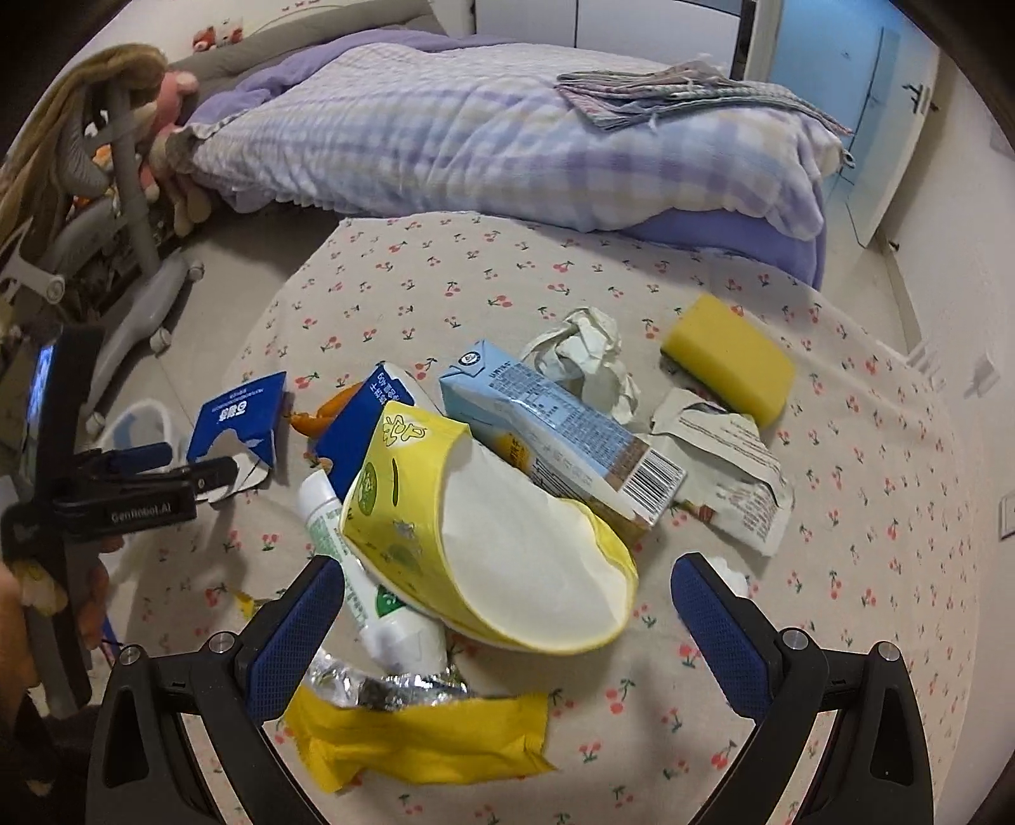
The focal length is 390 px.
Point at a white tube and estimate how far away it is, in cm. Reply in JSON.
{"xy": [368, 571], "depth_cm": 15.2}
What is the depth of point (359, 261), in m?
0.31
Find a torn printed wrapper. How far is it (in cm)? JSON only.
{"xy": [729, 469], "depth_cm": 19.1}
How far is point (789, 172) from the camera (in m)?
0.18
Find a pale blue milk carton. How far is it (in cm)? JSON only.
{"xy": [552, 432], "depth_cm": 16.4}
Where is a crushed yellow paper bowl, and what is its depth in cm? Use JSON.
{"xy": [507, 540], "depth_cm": 10.4}
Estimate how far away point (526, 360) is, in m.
0.19
